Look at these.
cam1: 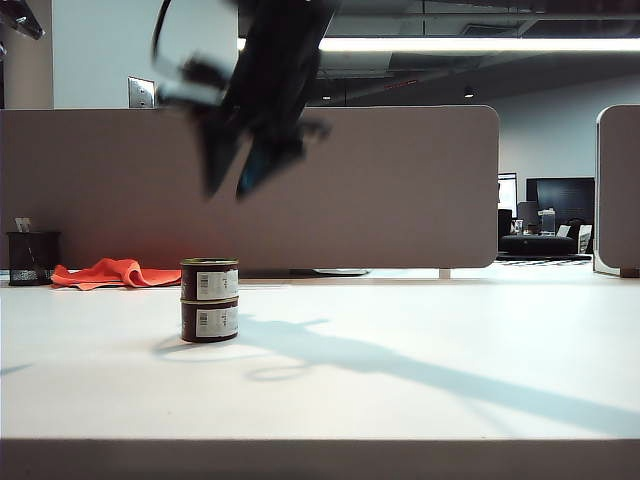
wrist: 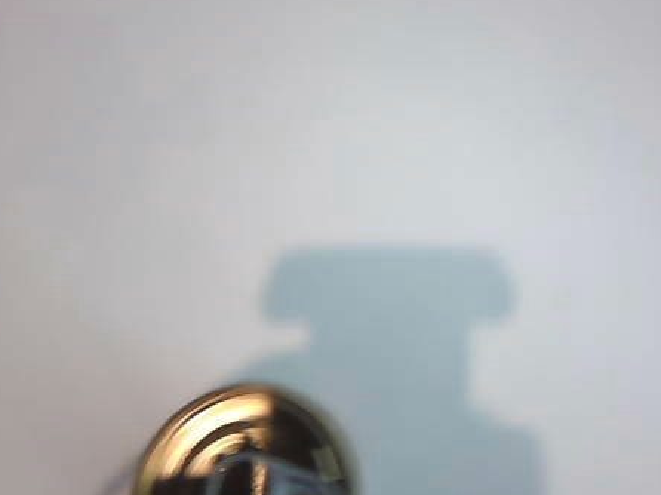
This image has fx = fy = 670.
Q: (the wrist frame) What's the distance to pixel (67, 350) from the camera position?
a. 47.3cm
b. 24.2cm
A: b
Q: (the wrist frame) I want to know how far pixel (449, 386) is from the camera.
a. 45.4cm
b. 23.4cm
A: b
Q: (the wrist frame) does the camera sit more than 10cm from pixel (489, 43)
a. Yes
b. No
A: a
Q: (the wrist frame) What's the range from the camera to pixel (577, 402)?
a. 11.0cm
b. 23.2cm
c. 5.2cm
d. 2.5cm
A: b
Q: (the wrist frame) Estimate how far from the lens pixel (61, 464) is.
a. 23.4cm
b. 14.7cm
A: a
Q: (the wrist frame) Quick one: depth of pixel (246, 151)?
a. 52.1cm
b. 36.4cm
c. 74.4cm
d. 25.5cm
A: d
